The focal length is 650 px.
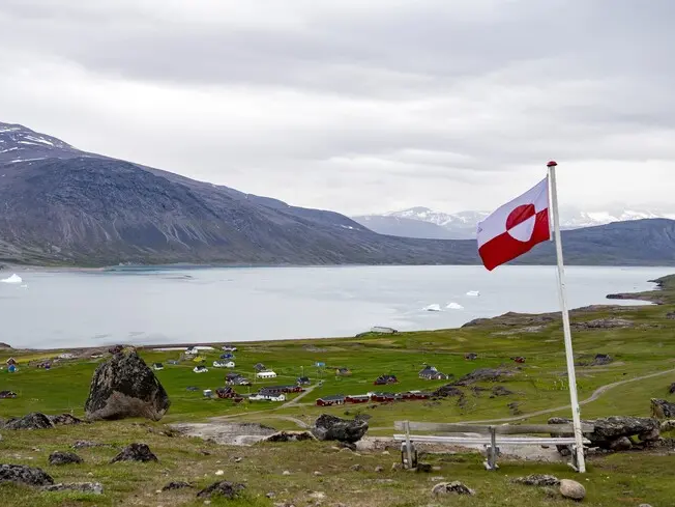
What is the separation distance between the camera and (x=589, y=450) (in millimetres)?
27882

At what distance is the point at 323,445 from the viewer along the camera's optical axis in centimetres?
2906

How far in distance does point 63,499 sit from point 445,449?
2129 centimetres

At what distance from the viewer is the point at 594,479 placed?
70.7 ft

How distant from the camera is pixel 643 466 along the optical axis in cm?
2397

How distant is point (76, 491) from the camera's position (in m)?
16.1

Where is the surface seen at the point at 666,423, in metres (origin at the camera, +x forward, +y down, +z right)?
(31.81, 8.23, 15.92)

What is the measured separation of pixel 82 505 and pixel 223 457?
36.9 ft

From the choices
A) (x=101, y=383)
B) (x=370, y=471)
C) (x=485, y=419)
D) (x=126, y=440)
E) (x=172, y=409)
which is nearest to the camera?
(x=370, y=471)

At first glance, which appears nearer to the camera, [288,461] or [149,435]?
[288,461]

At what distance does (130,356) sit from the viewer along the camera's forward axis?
122 feet

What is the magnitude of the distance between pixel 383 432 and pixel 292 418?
14799mm

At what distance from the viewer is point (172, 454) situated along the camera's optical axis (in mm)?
25781

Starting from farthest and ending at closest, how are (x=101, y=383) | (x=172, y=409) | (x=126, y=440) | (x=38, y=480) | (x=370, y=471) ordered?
1. (x=172, y=409)
2. (x=101, y=383)
3. (x=126, y=440)
4. (x=370, y=471)
5. (x=38, y=480)

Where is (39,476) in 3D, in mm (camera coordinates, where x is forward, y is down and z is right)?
(17131, 5970, -7982)

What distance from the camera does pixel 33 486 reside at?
16509 millimetres

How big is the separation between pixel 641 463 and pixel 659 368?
52680mm

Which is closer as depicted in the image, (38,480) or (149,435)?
(38,480)

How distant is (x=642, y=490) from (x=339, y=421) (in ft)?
50.0

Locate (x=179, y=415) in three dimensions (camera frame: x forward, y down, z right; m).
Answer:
(68.44, 17.20, -16.82)

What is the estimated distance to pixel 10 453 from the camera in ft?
75.3

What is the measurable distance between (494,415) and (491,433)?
103 feet

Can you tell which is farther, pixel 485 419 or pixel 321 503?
pixel 485 419
